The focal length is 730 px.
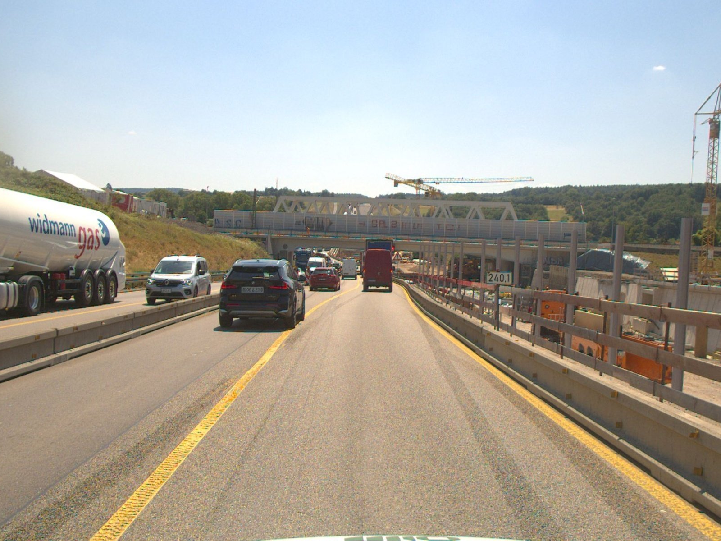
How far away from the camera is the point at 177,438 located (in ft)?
20.8

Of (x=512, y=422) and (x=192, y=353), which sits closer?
(x=512, y=422)

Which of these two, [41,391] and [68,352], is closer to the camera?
[41,391]

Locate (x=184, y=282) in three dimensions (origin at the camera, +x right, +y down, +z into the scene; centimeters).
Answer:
(-660, 43, 2741)

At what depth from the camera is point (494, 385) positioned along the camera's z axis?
9629mm

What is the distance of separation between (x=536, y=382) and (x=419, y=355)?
356 centimetres

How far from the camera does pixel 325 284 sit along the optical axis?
4512cm

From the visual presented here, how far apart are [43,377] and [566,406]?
263 inches

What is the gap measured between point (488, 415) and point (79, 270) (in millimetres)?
19889

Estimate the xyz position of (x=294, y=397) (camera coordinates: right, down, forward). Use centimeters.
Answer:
(-77, 141, 846)

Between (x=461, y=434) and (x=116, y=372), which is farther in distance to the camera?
(x=116, y=372)

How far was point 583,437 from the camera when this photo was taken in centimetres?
670

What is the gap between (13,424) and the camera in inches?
273

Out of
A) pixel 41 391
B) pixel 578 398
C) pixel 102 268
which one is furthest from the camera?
pixel 102 268

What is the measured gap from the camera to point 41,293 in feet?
69.3

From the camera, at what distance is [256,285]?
16598 millimetres

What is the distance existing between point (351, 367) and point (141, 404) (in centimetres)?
383

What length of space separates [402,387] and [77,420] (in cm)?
400

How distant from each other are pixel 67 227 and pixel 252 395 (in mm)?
16570

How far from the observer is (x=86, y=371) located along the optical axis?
1023cm

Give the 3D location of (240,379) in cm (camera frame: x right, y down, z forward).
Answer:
(-159, 138, 971)

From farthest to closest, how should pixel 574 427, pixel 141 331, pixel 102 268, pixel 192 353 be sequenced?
1. pixel 102 268
2. pixel 141 331
3. pixel 192 353
4. pixel 574 427

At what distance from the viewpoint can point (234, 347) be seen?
13.5 m
